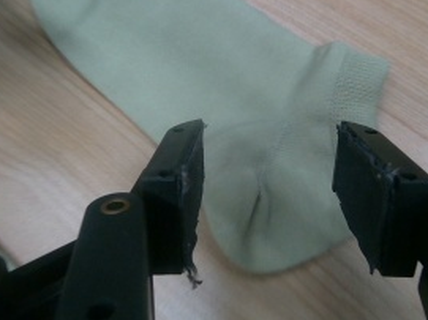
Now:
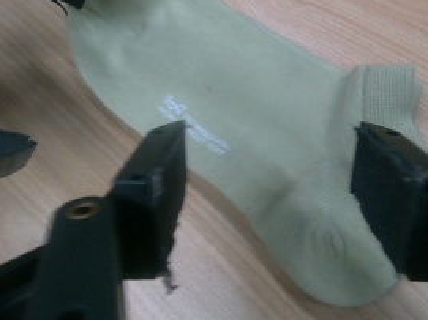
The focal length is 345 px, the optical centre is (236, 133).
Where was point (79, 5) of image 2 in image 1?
moved
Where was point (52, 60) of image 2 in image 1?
out of view
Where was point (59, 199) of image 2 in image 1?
[0, 123]
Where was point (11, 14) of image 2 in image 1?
out of view
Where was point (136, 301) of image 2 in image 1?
hidden
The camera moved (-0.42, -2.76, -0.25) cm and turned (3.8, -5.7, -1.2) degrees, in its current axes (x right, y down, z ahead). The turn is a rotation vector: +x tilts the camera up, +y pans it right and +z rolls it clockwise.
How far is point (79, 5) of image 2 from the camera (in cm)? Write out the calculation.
In image 1: it moved, so can't triangulate
Estimated depth ≈ 17.1 cm
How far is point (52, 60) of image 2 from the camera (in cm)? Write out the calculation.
In image 1: out of view, so can't triangulate
Estimated depth ≈ 19.4 cm
